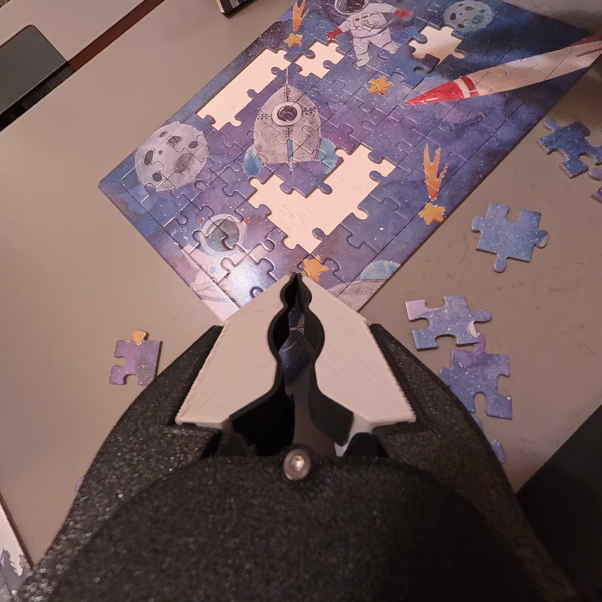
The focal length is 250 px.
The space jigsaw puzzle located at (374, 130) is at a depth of 17.4 cm.
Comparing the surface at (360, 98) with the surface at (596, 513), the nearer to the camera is the surface at (596, 513).
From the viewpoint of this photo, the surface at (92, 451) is 15.1 cm away.
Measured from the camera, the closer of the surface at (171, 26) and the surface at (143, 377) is the surface at (143, 377).
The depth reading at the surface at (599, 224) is 13.9 cm.
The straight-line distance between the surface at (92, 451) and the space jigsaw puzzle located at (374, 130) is 27.2 cm.
